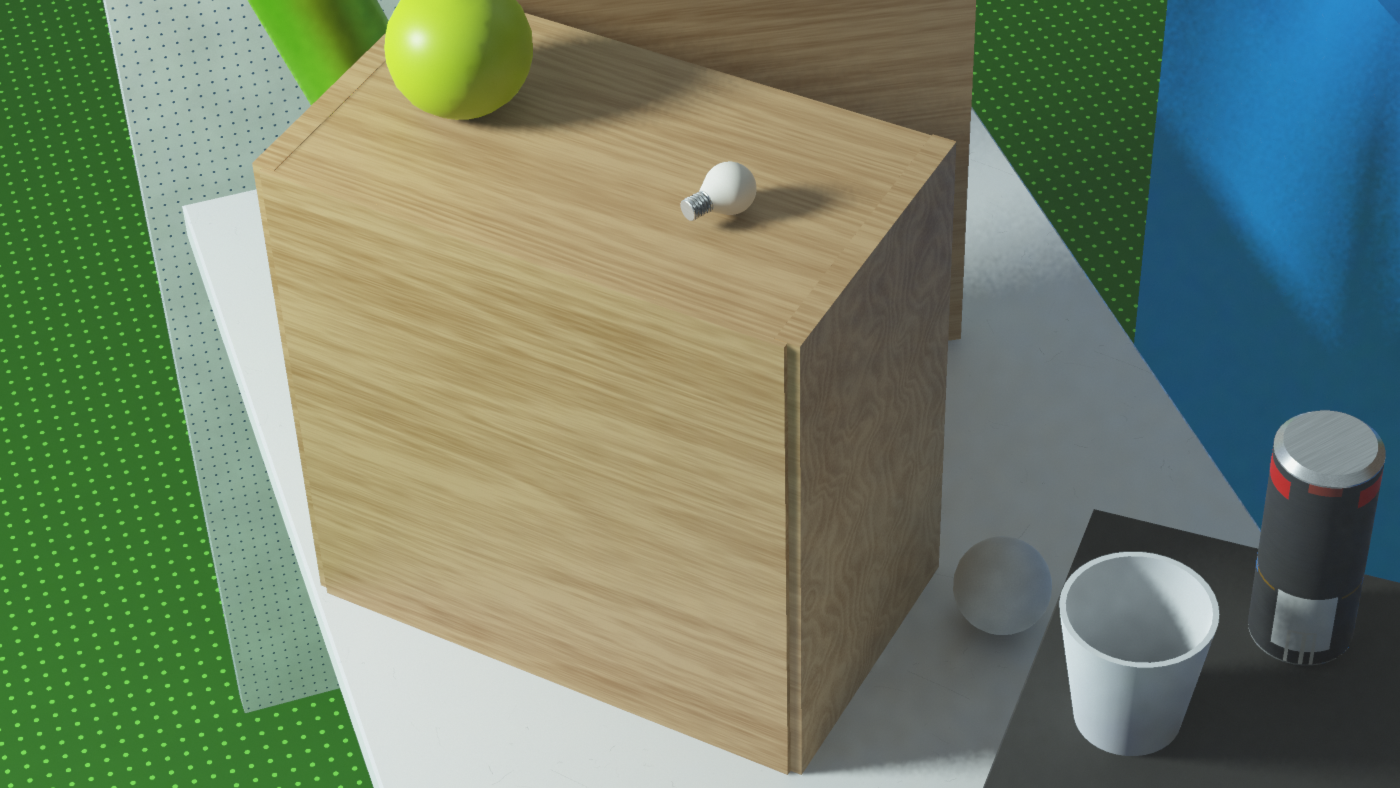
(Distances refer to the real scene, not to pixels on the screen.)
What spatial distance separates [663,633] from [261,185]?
325 millimetres

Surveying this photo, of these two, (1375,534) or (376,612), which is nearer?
(376,612)

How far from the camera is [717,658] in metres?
1.609

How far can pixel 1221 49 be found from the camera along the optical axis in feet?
7.048

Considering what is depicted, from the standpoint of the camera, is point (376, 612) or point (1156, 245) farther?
point (1156, 245)

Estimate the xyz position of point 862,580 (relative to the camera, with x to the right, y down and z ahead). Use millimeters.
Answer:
(89, 103, 1633)

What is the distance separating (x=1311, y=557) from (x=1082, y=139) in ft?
6.005

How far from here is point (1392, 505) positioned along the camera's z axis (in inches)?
81.04

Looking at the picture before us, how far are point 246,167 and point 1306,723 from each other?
1.079 meters

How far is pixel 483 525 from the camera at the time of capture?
163.8 cm

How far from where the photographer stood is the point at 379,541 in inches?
66.79

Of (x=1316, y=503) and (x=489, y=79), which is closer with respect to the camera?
(x=1316, y=503)

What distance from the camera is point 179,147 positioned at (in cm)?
223.5

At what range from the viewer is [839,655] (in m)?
1.638

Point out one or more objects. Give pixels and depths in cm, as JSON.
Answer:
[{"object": "can", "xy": [1315, 536], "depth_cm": 143.3}, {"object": "bulb", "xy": [722, 192], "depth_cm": 148.6}]

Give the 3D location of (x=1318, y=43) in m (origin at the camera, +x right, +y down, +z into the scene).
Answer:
(0.416, -0.236, 1.997)

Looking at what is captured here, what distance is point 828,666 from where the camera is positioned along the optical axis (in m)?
1.626

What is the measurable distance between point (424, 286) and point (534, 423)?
94mm
